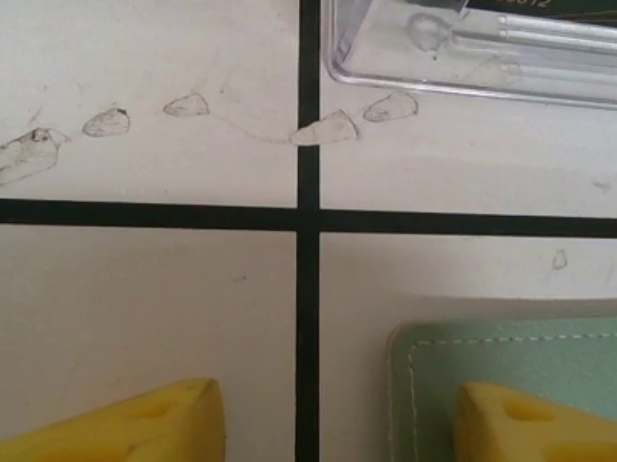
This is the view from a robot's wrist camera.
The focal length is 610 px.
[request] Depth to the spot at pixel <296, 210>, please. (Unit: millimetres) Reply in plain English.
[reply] In this image, the depth of the spot at pixel <296, 210> is roughly 103 mm.
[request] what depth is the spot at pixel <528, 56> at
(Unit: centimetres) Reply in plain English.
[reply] In camera coordinates, the spot at pixel <528, 56> has a depth of 11.6 cm.
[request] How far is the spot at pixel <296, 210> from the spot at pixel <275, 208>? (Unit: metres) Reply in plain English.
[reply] The distance from the spot at pixel <296, 210> to the spot at pixel <275, 208> is 0.004 m.
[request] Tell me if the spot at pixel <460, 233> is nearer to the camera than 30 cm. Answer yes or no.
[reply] Yes
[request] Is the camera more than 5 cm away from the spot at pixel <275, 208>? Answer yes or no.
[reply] Yes
